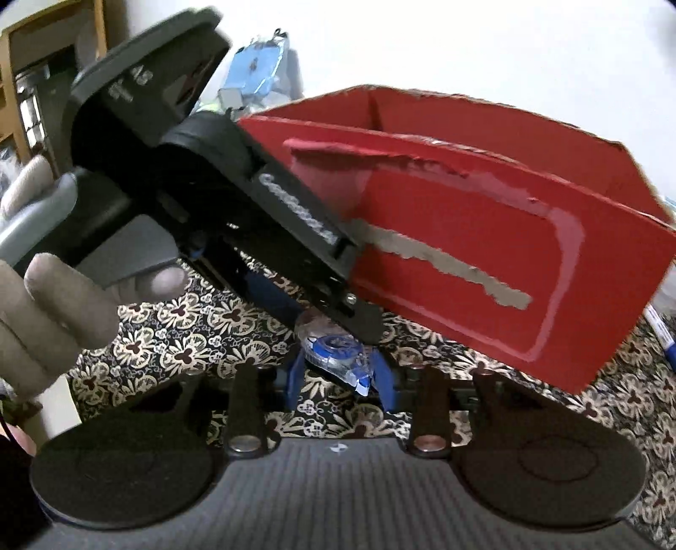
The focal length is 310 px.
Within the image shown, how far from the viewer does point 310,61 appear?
749 millimetres

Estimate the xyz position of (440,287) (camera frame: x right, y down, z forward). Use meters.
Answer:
(0.062, 0.007, 0.187)

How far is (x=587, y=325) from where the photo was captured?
0.13 metres

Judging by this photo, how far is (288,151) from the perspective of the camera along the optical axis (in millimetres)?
201

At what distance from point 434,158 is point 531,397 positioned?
0.11 m

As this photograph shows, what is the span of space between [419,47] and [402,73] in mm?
83

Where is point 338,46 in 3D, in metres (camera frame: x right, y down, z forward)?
(-0.004, -0.602, 0.675)

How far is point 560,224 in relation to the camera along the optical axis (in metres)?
0.12

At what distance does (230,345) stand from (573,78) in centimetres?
71.1

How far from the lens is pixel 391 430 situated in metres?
0.17

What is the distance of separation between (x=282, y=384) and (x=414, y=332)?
0.506 ft

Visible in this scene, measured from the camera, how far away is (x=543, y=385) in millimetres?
174

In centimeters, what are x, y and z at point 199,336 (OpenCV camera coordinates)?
(-11.4, 5.0, 23.4)

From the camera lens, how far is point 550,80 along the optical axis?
0.43 m

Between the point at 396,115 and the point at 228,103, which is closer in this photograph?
the point at 396,115

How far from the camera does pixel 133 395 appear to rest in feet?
0.62

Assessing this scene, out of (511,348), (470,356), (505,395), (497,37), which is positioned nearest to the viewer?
(505,395)

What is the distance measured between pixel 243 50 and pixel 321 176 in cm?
95.3

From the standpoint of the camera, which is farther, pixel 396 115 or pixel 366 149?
pixel 396 115

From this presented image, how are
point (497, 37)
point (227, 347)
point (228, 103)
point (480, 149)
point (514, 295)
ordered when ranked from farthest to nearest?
point (228, 103)
point (497, 37)
point (480, 149)
point (227, 347)
point (514, 295)

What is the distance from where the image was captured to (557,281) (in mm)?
131

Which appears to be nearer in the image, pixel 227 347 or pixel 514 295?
pixel 514 295

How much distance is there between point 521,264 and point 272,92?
863mm
